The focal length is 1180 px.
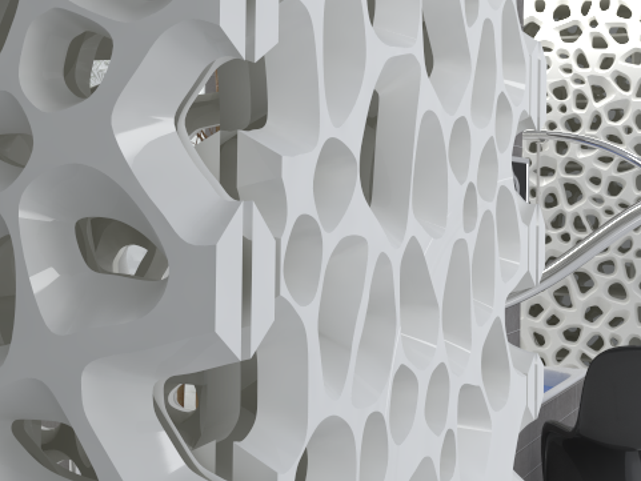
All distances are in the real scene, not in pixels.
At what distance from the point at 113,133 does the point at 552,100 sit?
7.94 meters

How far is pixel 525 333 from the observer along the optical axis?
8.88 m

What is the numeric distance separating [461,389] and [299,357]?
639 mm

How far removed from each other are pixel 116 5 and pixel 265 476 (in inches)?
19.0

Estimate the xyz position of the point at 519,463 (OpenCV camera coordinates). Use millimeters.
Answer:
(867, 972, 5271)

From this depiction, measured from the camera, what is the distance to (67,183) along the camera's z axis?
3.71 ft

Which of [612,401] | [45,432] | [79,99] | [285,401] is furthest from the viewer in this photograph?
[612,401]

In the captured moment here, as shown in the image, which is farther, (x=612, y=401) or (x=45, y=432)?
(x=612, y=401)

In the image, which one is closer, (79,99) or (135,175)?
(135,175)

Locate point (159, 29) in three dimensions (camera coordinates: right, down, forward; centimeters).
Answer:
(-15, -19, 107)

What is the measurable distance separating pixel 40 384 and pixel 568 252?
2.53m

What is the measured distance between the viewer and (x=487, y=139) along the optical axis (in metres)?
1.83

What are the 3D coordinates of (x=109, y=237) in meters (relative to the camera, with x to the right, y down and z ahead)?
(-0.44, -0.01, 2.46)

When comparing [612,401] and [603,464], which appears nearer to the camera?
[612,401]

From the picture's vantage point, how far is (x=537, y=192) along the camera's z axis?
756 centimetres

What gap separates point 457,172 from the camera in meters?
1.74

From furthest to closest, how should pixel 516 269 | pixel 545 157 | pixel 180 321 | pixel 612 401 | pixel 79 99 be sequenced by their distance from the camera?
pixel 545 157 → pixel 612 401 → pixel 516 269 → pixel 79 99 → pixel 180 321

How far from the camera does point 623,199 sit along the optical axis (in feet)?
28.1

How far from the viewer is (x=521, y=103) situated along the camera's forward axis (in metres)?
2.02

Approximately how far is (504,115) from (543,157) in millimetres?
6972

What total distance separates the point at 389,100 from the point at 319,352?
0.42 m

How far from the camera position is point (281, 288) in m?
1.17

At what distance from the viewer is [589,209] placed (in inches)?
341
